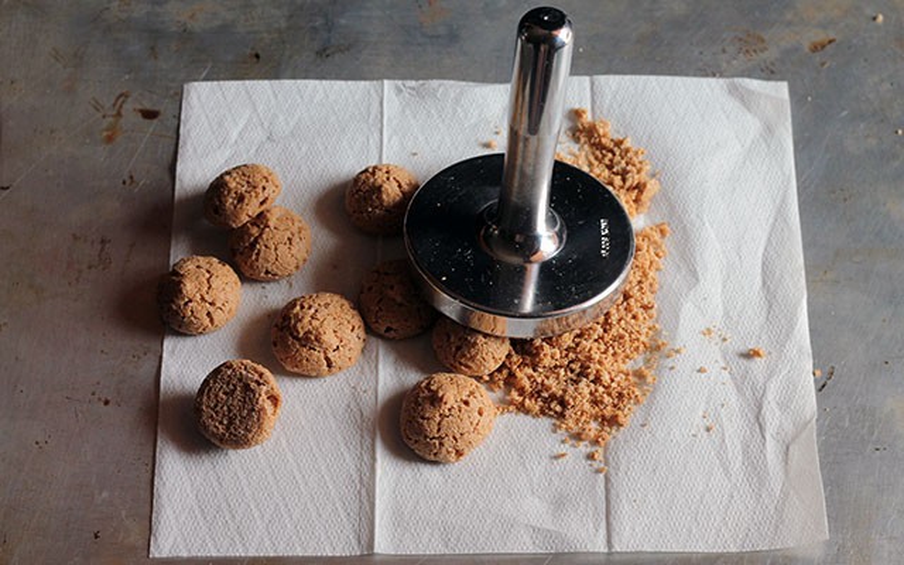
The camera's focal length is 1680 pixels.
Q1. With the gripper opened to 10 centimetres, will the textured paper napkin fit between the fingers? Yes or no?
A1. no

Q2. the depth at the cylindrical steel handle at (533, 137)?
A2. 59.6 centimetres

Q3. Judging by the image, how wide do you think the round brown cookie at (447, 417) is?
A3. 3.4 centimetres

